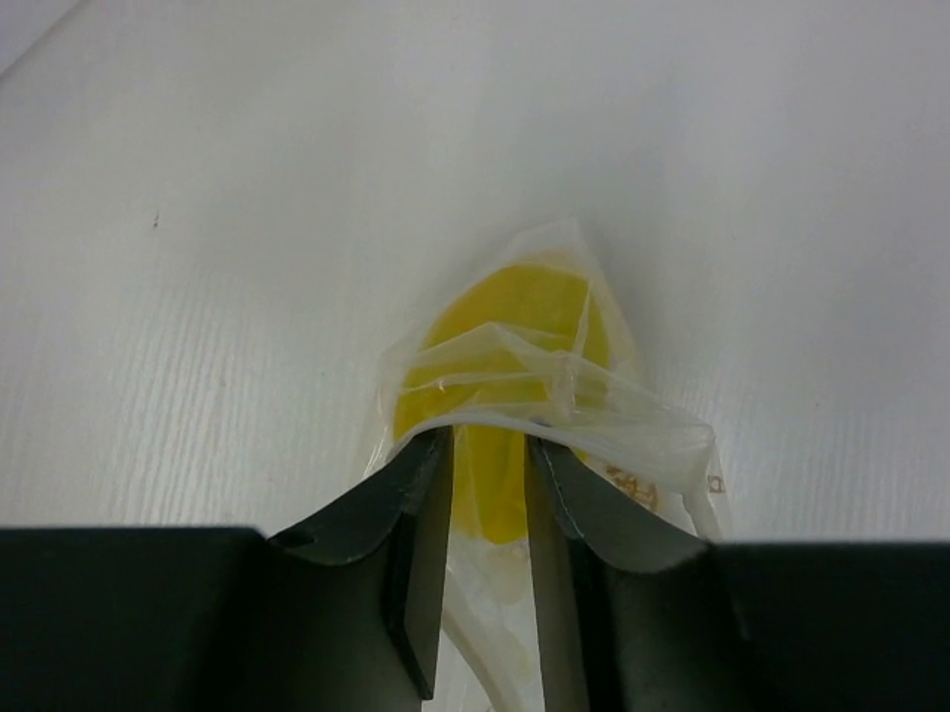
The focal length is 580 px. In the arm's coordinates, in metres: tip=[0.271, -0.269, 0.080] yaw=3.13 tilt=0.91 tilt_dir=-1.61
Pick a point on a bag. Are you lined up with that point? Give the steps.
Bag: at (532, 355)
Spot straight below the gripper: (485, 429)
Error right in the image ~ 0.014 m
Error up in the image ~ 0.020 m
Image right, in the arm's axes = (cos(yaw), sin(yaw)) = (cos(3.13), sin(3.13)) = (-1.000, 0.012)
Image up, in the arm's axes = (-sin(yaw), cos(yaw)) = (-0.012, -1.000)
Move = error right * image right + error up * image up = 0.014 * (-1.000, 0.012) + 0.020 * (-0.012, -1.000) = (-0.014, -0.020) m
Target = tip + move = (0.271, -0.269) + (-0.014, -0.020) = (0.257, -0.289) m
Distance to move = sqrt((-0.014)**2 + (-0.020)**2) = 0.024 m
Lined up (within 0.02 m)? 0.024 >= 0.02, so no
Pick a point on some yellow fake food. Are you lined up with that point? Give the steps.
Yellow fake food: at (532, 310)
Spot straight below the gripper: (485, 429)
Error right in the image ~ 0.016 m
Error up in the image ~ 0.034 m
Image right, in the arm's axes = (cos(yaw), sin(yaw)) = (cos(3.13), sin(3.13)) = (-1.000, 0.012)
Image up, in the arm's axes = (-sin(yaw), cos(yaw)) = (-0.012, -1.000)
Move = error right * image right + error up * image up = 0.016 * (-1.000, 0.012) + 0.034 * (-0.012, -1.000) = (-0.016, -0.034) m
Target = tip + move = (0.271, -0.269) + (-0.016, -0.034) = (0.255, -0.303) m
Distance to move = sqrt((-0.016)**2 + (-0.034)**2) = 0.038 m
Lined up (within 0.02 m)? 0.038 >= 0.02, so no
